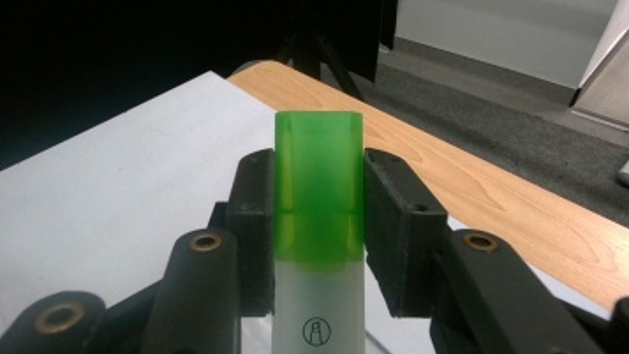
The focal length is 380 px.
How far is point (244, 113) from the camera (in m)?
0.429
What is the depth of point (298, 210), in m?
0.084
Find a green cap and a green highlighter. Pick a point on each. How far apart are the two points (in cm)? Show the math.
Green cap: at (318, 212), depth ≈ 8.3 cm
Green highlighter: at (318, 236), depth ≈ 8.2 cm
Offset in the image plane ≈ 0.5 cm
Depth offset = 8.3 − 8.2 = 0.1 cm
Total distance = √(offset in the image plane² + depth offset²) = √(0.5² + 0.1²) = 0.5 cm
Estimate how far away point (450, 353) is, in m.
0.064
